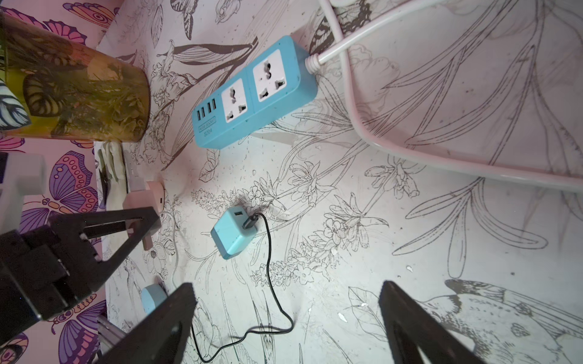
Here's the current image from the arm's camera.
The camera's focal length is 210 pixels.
- lateral correction for the teal charger @ [233, 233]: left by 60 mm
- depth reading for the teal charger @ [233, 233]: 230 mm
